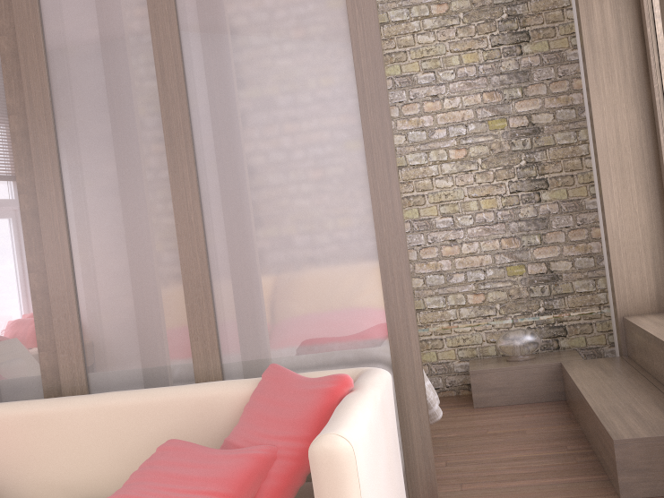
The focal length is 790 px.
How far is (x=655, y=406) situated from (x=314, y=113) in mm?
2105

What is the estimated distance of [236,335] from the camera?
279cm

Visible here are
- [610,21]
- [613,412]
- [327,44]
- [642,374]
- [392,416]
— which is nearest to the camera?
[392,416]

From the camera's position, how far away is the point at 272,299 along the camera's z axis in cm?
276

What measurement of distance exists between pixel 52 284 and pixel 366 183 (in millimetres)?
1225

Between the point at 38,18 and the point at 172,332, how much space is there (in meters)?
1.25

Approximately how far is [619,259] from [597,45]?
4.31ft

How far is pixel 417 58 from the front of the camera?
546 centimetres

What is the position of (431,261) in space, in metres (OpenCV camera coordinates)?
(0.69, 0.08, 5.48)

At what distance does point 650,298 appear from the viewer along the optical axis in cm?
483

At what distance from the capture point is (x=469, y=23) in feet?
17.7

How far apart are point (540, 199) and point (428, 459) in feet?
10.0

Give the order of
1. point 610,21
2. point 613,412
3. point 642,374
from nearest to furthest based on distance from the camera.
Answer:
point 613,412, point 642,374, point 610,21

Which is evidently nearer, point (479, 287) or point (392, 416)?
point (392, 416)

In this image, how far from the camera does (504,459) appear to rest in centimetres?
387

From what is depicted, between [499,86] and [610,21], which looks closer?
[610,21]

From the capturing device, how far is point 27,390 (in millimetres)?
3033

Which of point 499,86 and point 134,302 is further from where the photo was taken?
point 499,86

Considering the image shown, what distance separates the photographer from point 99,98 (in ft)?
9.52

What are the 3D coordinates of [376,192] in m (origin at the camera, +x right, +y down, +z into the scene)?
(0.15, -0.19, 2.68)

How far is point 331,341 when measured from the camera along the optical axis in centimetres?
273

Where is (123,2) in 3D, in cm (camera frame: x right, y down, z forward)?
(-76, -89, 287)

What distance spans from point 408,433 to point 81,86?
1705 mm
